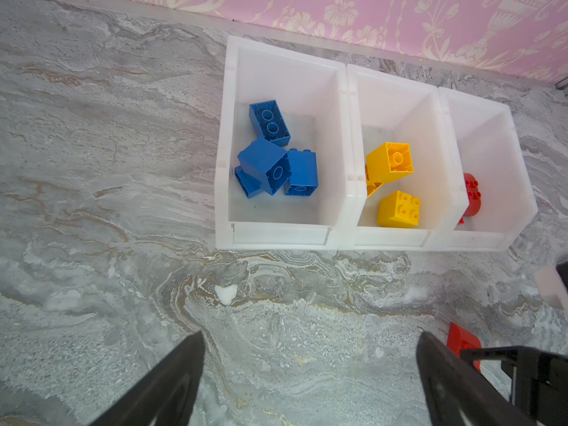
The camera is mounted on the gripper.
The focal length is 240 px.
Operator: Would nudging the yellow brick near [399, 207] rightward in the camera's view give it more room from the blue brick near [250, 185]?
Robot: Yes.
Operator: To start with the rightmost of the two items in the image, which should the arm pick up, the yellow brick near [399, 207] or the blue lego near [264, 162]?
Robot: The yellow brick.
